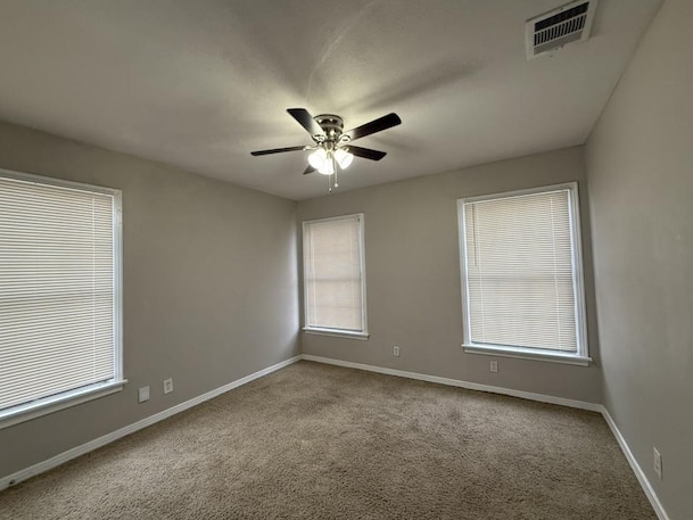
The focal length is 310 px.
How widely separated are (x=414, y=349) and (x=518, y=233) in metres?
1.82

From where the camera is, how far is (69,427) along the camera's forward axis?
7.80ft

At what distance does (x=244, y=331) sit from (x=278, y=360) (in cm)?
79

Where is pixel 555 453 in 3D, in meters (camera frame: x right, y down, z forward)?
(1.58, 1.46, 2.35)

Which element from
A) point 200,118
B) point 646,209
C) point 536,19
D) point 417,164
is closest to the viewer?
point 536,19

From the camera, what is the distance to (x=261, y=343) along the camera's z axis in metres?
4.16

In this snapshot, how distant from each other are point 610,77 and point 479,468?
2.70m

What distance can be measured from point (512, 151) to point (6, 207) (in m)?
4.30

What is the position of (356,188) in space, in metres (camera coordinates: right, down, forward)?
(0.14, -1.01, 4.33)

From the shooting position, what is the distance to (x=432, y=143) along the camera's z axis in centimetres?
286

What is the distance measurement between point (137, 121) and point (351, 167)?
202cm

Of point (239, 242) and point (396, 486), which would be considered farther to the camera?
point (239, 242)

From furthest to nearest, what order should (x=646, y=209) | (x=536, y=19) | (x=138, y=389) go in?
(x=138, y=389)
(x=646, y=209)
(x=536, y=19)

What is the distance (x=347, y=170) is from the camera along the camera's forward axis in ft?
11.6

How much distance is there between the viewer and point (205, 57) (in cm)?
161

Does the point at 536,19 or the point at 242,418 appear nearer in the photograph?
the point at 536,19

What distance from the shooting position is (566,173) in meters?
3.10

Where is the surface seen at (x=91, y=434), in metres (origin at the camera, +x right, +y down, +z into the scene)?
(-2.10, 1.43, 2.50)

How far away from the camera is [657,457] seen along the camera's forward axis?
1.75 metres

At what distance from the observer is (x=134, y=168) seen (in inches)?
114

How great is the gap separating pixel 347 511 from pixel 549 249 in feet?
9.68

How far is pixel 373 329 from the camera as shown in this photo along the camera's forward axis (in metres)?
4.22
